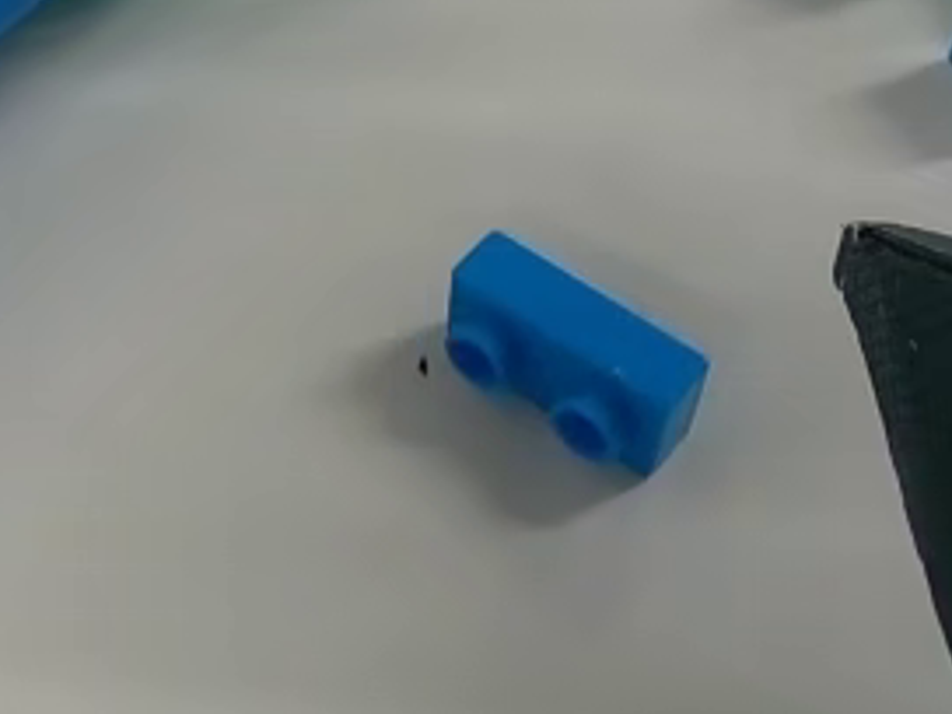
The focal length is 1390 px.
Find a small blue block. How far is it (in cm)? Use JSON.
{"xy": [537, 330], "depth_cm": 17.2}
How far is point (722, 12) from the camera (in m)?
0.229
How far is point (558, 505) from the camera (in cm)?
17.0
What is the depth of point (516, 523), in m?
0.169
